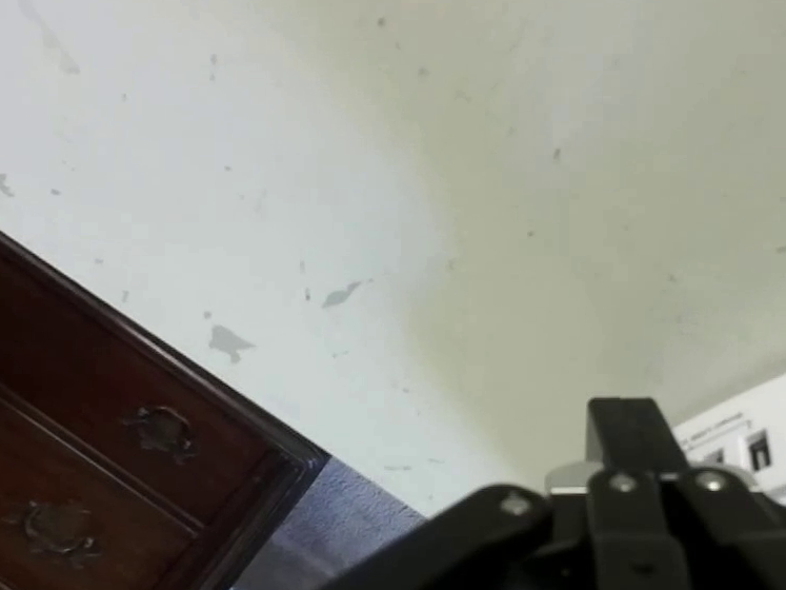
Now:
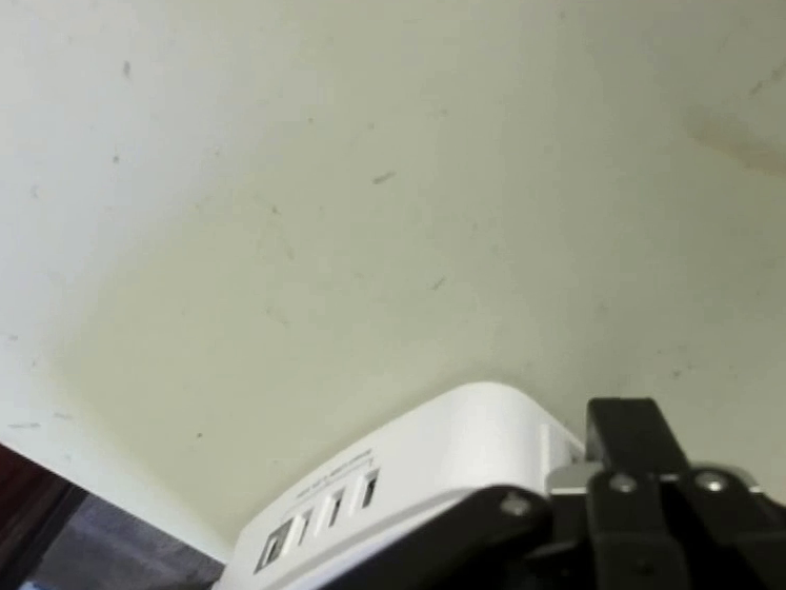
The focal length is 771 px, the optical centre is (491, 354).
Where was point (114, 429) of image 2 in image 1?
[479, 474]
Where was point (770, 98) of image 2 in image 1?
out of view
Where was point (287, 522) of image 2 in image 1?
hidden
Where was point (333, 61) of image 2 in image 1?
[758, 140]
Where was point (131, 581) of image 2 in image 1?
out of view
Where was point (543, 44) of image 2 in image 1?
out of view
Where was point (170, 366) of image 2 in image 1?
[543, 419]
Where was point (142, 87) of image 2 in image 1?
[568, 170]
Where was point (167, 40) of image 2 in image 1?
[600, 127]
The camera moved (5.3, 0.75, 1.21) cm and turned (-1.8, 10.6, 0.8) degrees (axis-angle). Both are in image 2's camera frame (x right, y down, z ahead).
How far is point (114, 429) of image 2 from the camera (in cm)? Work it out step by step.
In image 1: (479, 474)
Lens distortion: small
With the camera's turn undone = (479, 474) rotated by (1.8, -10.6, -0.8) degrees = (336, 453)
Parallax in x = 336 - 114 = 222 px
Pixels from centre = 336 - 491 = -155 px
Depth = (focal length × move right - pixels from centre × move ahead) / parallax = (771 × 5.3 - (-155) × 1.21) / 222 = (4086.3 - (-187.55)) / 222 = 4273.85 / 222 = 19.3 cm
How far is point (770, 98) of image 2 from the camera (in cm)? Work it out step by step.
In image 1: out of view, so can't triangulate
Depth ≈ 14.6 cm
